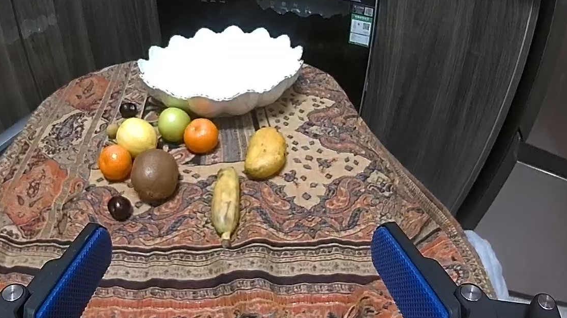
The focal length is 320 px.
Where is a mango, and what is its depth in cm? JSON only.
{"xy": [266, 153], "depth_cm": 37.9}
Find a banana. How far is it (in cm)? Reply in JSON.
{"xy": [226, 201], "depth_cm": 32.9}
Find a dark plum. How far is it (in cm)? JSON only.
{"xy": [120, 208], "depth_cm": 33.1}
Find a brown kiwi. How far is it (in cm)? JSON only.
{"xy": [154, 176], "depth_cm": 34.4}
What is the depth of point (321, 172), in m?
0.389
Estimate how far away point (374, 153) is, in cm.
43.1
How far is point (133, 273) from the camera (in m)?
0.281
